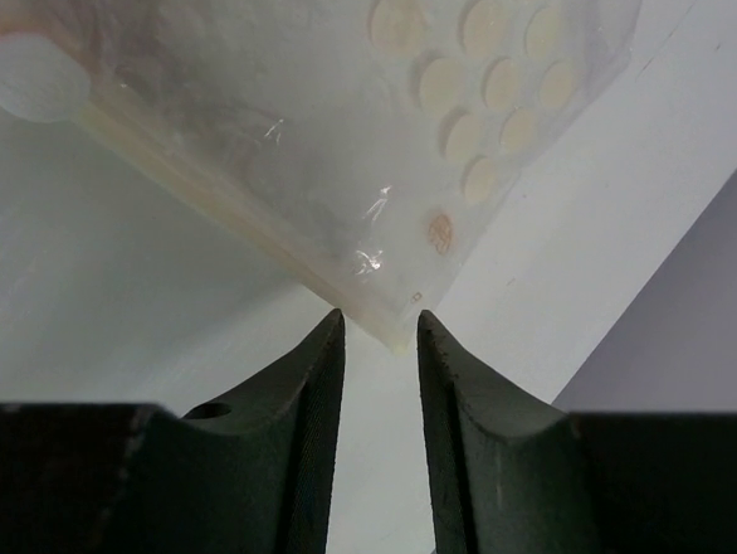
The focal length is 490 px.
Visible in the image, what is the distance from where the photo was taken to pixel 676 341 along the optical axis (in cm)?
42.4

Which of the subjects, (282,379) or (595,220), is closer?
(282,379)

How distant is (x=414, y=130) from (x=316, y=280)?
6.0cm

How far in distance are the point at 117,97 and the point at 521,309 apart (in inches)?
8.74

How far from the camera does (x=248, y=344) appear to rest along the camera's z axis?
168mm

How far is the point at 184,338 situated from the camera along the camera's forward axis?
15.2 centimetres

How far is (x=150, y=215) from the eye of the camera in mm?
129

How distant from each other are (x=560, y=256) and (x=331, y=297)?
0.15m

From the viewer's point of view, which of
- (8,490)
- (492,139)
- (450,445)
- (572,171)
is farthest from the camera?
(572,171)

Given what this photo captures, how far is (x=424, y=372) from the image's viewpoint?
0.13m

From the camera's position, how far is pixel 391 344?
0.21 meters

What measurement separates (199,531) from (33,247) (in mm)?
99

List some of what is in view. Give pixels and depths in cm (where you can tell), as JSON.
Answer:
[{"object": "zipper", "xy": [223, 212], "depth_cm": 14.0}, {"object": "transparent bag", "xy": [298, 129]}]

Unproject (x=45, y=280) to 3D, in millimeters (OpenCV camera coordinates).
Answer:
(-79, 1, 121)

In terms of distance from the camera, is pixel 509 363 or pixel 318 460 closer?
pixel 318 460

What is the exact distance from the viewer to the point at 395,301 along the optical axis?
0.650 ft

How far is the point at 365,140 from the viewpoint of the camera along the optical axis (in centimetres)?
15.6

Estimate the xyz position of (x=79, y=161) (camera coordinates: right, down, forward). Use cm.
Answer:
(-6.6, -2.6, 11.4)
